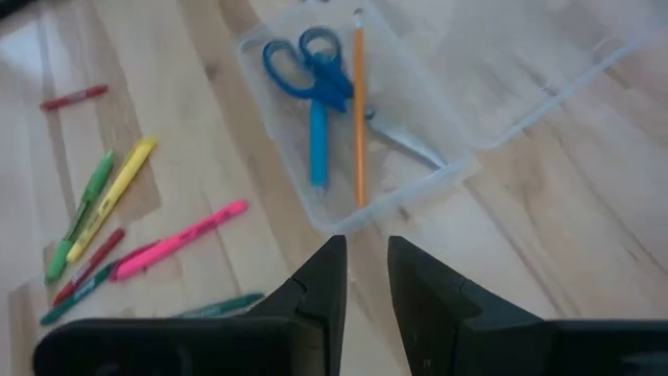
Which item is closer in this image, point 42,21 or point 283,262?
point 283,262

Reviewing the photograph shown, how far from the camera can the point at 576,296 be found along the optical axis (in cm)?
22.7

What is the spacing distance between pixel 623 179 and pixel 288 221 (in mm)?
255

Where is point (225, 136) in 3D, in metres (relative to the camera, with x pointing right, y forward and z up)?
(-0.107, 0.330, 0.054)

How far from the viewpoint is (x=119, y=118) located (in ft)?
1.209

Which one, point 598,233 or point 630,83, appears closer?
point 598,233

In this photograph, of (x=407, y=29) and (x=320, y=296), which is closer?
(x=320, y=296)

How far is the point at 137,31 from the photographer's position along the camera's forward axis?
0.409 meters

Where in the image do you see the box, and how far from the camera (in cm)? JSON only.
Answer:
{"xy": [439, 171], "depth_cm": 27.4}

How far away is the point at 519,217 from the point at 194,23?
0.395 metres

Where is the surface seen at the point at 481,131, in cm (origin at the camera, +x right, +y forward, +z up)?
(12.0, 27.8, 5.0)

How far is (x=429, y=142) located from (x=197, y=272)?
0.742 ft

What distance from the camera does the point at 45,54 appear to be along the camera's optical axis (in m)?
0.433

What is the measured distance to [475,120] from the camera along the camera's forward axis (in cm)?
28.2

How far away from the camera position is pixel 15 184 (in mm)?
371

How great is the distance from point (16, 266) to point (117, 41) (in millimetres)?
274

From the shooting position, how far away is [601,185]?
0.246 meters

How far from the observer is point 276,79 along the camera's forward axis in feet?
0.992
